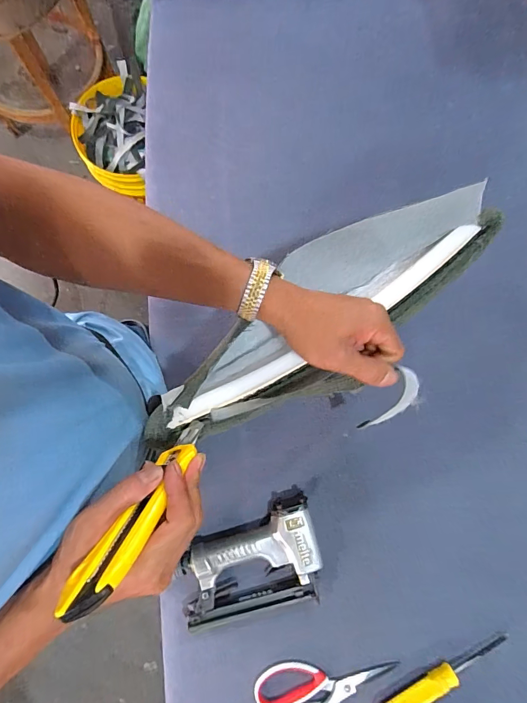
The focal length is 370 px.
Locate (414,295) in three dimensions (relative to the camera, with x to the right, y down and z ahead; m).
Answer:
(0.153, -0.057, 0.375)

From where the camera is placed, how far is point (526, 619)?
0.509 meters

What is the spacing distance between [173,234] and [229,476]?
36.7 cm

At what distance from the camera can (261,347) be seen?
1.262ft

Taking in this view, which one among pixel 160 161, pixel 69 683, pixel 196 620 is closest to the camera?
pixel 196 620

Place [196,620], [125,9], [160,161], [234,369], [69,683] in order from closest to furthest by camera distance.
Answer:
[234,369] → [196,620] → [160,161] → [69,683] → [125,9]

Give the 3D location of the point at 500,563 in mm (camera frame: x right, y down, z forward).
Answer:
(338, 303, 526)

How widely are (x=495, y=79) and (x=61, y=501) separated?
0.851 meters

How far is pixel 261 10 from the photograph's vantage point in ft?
2.179

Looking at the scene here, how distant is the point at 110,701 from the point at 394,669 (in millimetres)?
1095

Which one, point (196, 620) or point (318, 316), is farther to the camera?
point (196, 620)

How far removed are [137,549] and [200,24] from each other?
854 mm

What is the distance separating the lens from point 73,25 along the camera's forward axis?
148.0 cm

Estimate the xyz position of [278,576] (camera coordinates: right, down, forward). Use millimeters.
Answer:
(20, 308, 506)

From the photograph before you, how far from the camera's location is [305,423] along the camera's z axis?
554mm

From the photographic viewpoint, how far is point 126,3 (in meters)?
1.574

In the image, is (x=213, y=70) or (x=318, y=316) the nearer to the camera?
(x=318, y=316)

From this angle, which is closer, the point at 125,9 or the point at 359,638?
the point at 359,638

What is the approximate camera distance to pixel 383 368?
0.314 m

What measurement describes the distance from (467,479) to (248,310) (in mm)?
443

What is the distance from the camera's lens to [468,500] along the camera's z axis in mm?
535

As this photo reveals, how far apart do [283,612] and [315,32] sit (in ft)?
3.046

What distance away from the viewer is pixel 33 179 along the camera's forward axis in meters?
0.246
